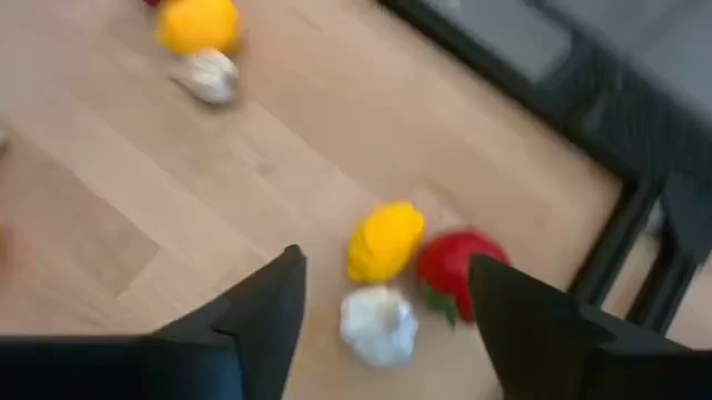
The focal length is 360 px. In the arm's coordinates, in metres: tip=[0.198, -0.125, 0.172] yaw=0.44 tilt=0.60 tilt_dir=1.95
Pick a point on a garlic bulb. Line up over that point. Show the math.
Garlic bulb: pixel (378, 323)
Where the gripper would land: (362, 278)
Offset right in the image ≈ 0.009 m
Offset up in the image ≈ -0.030 m
Image right, in the arm's axes = (cos(yaw), sin(yaw)) = (cos(0.44), sin(0.44)) = (0.905, 0.426)
Image up, in the arm's axes = (-sin(yaw), cos(yaw)) = (-0.426, 0.905)
Move = offset right * image right + offset up * image up = 0.009 * (0.905, 0.426) + (-0.030) * (-0.426, 0.905) = (0.021, -0.023) m
Goal = tip + move = (0.198, -0.125) + (0.021, -0.023) = (0.219, -0.148) m
Distance to move = sqrt(0.021^2 + (-0.023)^2) = 0.031 m
Lined up already (within 0.02 m)? 0.031 >= 0.02, so no
